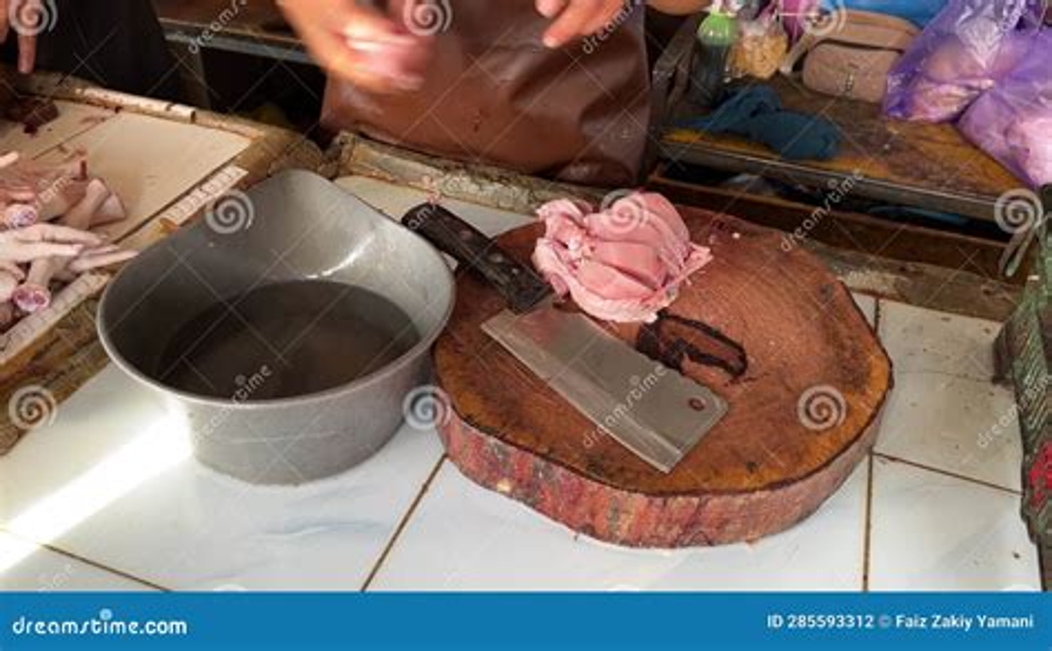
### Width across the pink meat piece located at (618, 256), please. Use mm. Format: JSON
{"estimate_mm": 146}

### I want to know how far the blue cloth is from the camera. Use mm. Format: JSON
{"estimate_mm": 1652}

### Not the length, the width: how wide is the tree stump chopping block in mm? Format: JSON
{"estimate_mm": 356}

